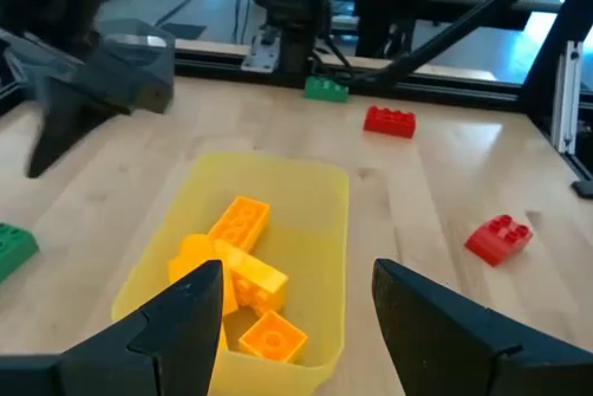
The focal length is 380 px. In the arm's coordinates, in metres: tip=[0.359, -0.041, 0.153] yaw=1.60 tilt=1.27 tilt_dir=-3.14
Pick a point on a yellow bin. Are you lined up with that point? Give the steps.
Yellow bin: at (302, 187)
Going straight down, the gripper lands: below the picture
Gap right in the picture: about 0.034 m
Gap up in the picture: about 0.201 m
Picture right, in the arm's axes = (cos(yaw), sin(yaw)) = (cos(1.60), sin(1.60)) = (-0.029, 1.000)
Picture up, in the arm's axes = (-sin(yaw), cos(yaw)) = (-1.000, -0.029)
Move = gap right * picture right + gap up * picture up = 0.034 * (-0.029, 1.000) + 0.201 * (-1.000, -0.029) = (-0.202, 0.028) m
Goal = tip + move = (0.359, -0.041) + (-0.202, 0.028) = (0.157, -0.013) m
Length of the move = sqrt((-0.202)^2 + 0.028^2) = 0.204 m
Lined up (within 0.02 m)? 0.204 >= 0.02, so no
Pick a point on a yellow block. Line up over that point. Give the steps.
Yellow block: at (240, 225)
Going straight down, the gripper lands: below the picture
Gap right in the picture: about -0.018 m
Gap up in the picture: about 0.178 m
Picture right, in the arm's axes = (cos(yaw), sin(yaw)) = (cos(1.60), sin(1.60)) = (-0.029, 1.000)
Picture up, in the arm's axes = (-sin(yaw), cos(yaw)) = (-1.000, -0.029)
Move = gap right * picture right + gap up * picture up = -0.018 * (-0.029, 1.000) + 0.178 * (-1.000, -0.029) = (-0.177, -0.023) m
Goal = tip + move = (0.359, -0.041) + (-0.177, -0.023) = (0.182, -0.064) m
Length of the move = sqrt((-0.177)^2 + (-0.023)^2) = 0.178 m
Lined up before the move (within 0.02 m)? 0.178 >= 0.02, so no
